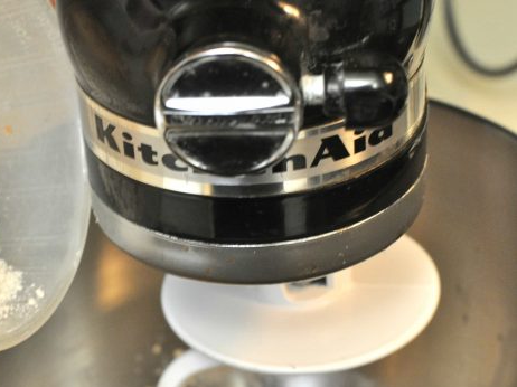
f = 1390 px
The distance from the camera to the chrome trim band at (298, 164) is 45.5 centimeters.
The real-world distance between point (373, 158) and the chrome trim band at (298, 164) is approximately 3.0 centimeters.
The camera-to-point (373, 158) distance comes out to 46.9 centimeters.
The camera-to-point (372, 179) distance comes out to 47.3 centimeters.
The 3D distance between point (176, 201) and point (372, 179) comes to 6.7 centimeters.
